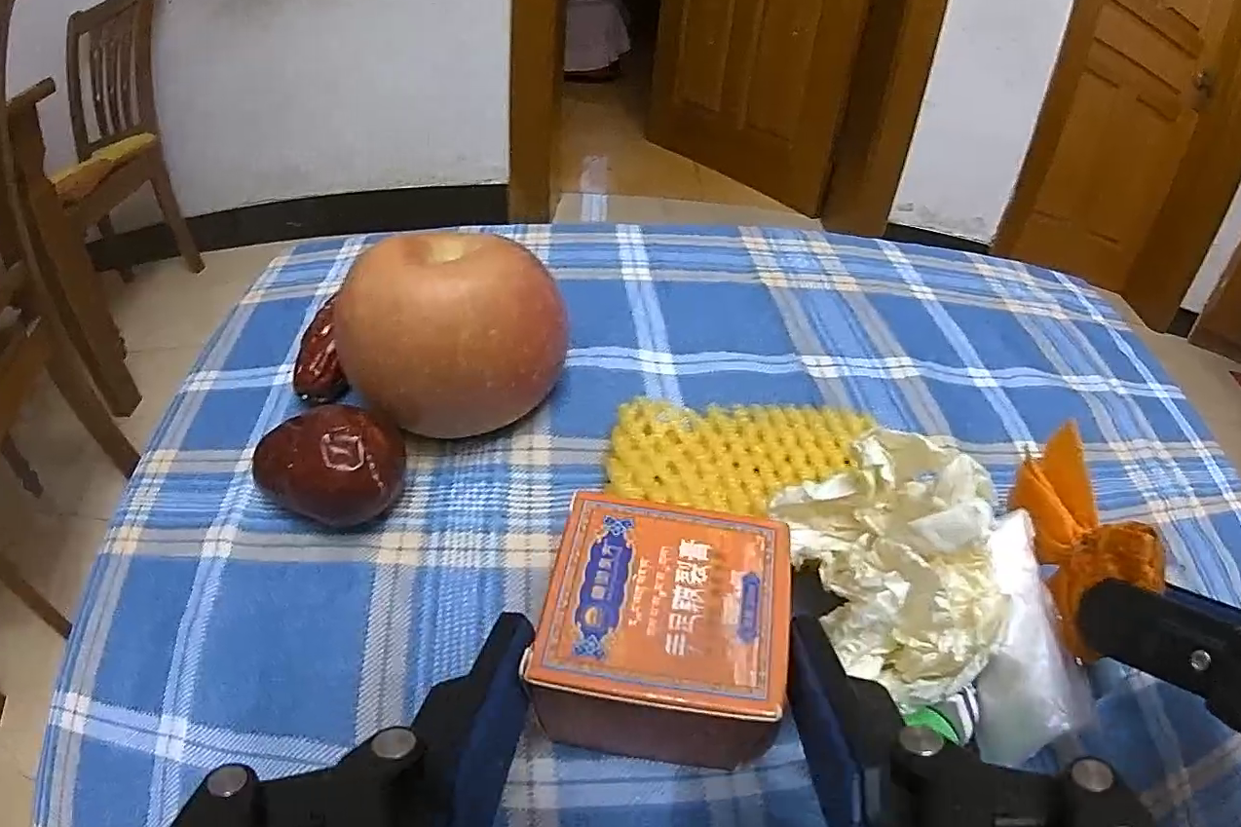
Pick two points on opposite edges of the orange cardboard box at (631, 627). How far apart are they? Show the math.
Physical size ~ 4.6 cm
Endpoints: (542, 614), (786, 650)
Size in the image = sqrt((786 - 542)**2 + (650 - 614)**2) = 247 px
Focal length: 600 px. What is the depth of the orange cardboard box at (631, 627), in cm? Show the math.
Depth = focal length * physical size / size in the image = 600 * 4.6 / 247 = 11.2 cm
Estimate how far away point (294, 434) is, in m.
0.153
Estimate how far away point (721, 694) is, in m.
0.101
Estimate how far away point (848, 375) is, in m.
0.234
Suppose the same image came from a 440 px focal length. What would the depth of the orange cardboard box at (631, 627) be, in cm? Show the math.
Depth = focal length * physical size / size in the image = 440 * 4.6 / 247 = 8.2 cm
